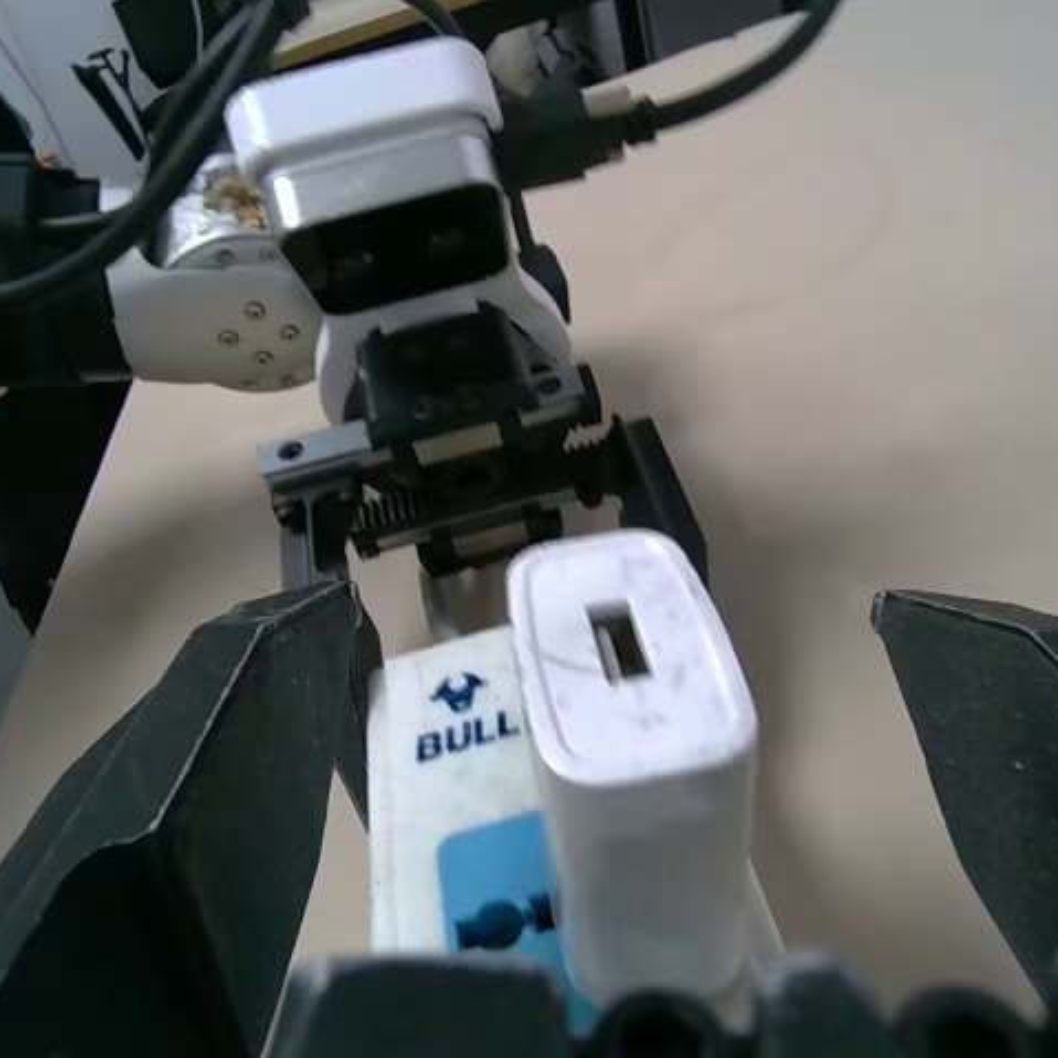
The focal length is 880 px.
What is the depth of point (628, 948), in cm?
10.7
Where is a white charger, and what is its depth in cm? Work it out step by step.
Position in the image: (641, 725)
Endpoints: (543, 783), (754, 748)
Size in pixels = sqrt((754 - 543)^2 + (783 - 748)^2) = 214 px
Actual size ≈ 2.3 cm
Depth = focal length * actual size / size in pixels = 880 * 2.3 / 214 = 9.5 cm
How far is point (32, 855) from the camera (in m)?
0.058
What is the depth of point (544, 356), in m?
0.203
